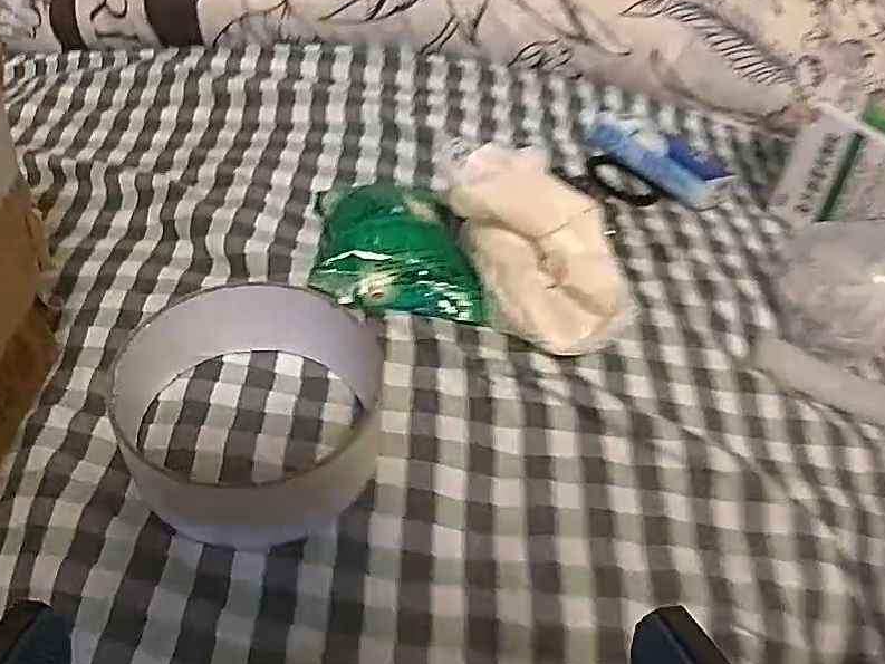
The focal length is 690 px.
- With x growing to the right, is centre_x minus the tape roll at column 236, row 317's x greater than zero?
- yes
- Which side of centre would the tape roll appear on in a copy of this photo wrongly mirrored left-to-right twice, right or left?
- left
